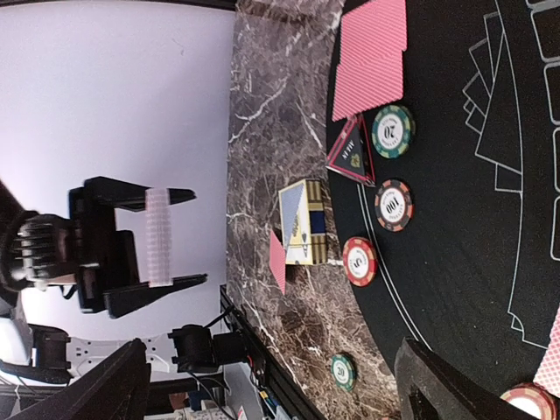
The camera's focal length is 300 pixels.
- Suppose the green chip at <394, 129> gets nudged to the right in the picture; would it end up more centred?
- No.
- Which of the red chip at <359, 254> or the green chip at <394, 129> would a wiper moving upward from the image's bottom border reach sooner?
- The red chip.
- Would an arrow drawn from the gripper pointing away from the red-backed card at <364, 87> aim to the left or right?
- Left.
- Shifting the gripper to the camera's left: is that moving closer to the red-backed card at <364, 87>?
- No.
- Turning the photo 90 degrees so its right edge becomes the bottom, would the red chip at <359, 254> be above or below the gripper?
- Below.
